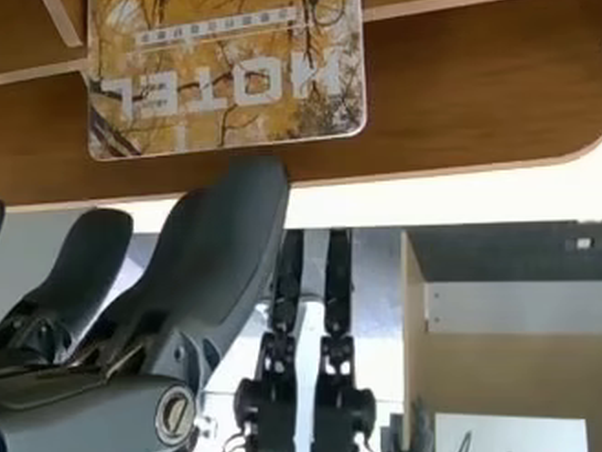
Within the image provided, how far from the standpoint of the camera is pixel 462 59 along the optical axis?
15.4cm

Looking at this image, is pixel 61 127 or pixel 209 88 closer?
pixel 209 88

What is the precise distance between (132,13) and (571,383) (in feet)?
8.272

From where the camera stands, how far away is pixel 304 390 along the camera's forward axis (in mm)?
1939

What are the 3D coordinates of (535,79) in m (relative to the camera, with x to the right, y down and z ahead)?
(0.041, -0.027, 0.149)

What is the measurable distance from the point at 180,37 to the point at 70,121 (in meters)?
0.049

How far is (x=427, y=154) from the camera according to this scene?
0.148 metres

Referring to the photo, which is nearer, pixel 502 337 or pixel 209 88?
pixel 209 88

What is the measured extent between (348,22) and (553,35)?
43 mm

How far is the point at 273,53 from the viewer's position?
13.4cm

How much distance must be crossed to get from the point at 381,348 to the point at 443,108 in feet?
8.504

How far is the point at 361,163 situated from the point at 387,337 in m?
2.590

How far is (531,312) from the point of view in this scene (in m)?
2.628

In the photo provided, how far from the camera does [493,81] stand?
5.92 inches

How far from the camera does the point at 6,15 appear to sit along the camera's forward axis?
15.6 cm

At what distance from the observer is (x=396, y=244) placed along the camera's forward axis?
241.1 centimetres

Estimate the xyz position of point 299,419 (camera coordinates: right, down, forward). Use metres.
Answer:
(-0.012, 0.451, 1.877)

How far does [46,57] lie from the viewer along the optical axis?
0.149 meters

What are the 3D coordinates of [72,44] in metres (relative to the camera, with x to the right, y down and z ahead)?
(-0.044, -0.035, 0.146)

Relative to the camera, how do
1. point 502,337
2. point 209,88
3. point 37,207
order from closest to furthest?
point 209,88
point 37,207
point 502,337

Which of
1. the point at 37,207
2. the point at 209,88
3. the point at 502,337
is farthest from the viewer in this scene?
the point at 502,337

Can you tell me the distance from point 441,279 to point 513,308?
0.236 m
